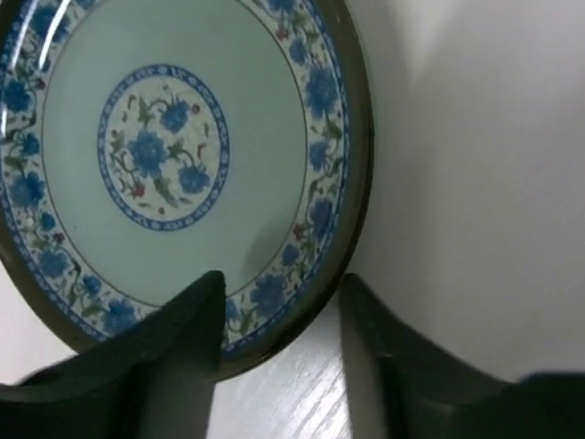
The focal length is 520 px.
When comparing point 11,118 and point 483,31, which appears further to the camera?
point 11,118

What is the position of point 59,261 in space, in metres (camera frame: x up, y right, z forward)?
(-0.015, -0.085, 0.190)

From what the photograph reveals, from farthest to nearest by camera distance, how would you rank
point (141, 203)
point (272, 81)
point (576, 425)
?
point (141, 203)
point (272, 81)
point (576, 425)

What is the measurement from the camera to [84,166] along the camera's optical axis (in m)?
0.19

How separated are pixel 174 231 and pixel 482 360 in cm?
10.1

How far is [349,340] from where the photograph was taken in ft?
0.38

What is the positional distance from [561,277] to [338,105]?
7.1 cm

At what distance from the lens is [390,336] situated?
3.75 inches

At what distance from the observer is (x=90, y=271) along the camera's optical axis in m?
0.19

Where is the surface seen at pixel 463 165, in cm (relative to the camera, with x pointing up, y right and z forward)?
(1.4, 4.4, 13.3)

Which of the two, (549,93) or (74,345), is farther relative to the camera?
(74,345)

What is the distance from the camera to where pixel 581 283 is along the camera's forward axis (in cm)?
12.4

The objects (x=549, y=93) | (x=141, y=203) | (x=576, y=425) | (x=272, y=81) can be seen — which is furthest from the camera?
(x=141, y=203)

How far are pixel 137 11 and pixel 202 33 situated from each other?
0.089 feet

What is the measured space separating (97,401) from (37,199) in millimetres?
152

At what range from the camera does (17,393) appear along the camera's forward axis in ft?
0.21

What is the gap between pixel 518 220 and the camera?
0.13 metres

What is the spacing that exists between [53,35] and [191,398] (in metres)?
0.14

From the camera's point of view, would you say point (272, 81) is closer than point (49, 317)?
Yes

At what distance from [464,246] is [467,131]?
0.03 m

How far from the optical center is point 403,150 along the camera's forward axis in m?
0.14

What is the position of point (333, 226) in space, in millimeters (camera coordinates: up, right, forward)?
(-2, 11, 139)

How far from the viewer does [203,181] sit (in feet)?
0.54
